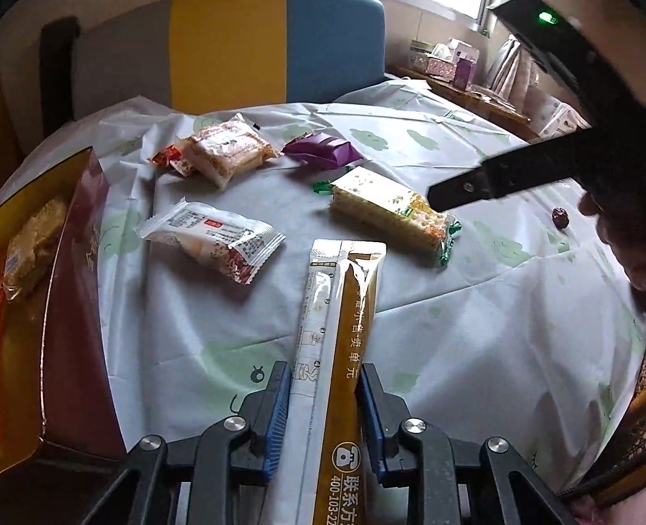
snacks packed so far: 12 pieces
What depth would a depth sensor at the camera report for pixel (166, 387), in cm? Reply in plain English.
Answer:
Pixel (166, 387) has a depth from the camera of 10.7 centimeters.
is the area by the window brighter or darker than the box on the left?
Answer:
the area by the window is brighter.
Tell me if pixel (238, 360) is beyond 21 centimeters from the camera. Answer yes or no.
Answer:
No.
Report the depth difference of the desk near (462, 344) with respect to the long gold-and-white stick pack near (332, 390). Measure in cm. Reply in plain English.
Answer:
The front-to-back separation from the long gold-and-white stick pack near (332, 390) back to the desk near (462, 344) is 3.5 centimeters.
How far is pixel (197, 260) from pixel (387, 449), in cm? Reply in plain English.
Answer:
Taking depth into account, pixel (197, 260) and pixel (387, 449) are 14.1 centimeters apart.
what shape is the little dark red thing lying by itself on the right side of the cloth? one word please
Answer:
oval
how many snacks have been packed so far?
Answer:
12 pieces
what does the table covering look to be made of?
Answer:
thin plastic or coated fabric
